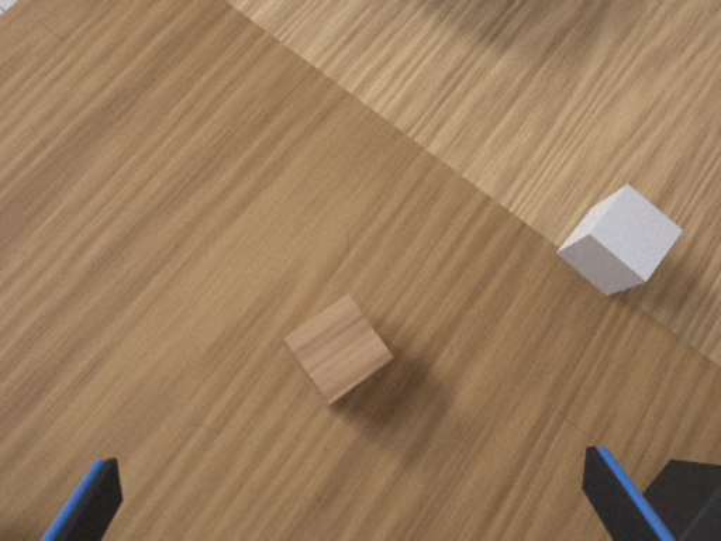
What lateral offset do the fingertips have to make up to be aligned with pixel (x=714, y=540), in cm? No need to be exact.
13 cm to the right to line up with pixel (x=714, y=540).

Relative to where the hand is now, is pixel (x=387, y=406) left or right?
For pixel (x=387, y=406), it's right.

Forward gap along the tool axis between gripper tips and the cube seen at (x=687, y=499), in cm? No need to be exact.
6 cm along the approach axis.

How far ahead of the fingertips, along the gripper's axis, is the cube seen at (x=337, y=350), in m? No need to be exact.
Around 0.08 m forward.

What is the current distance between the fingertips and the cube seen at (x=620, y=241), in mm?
It's 158 mm.

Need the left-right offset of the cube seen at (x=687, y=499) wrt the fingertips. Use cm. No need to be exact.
From here, 12 cm to the right.

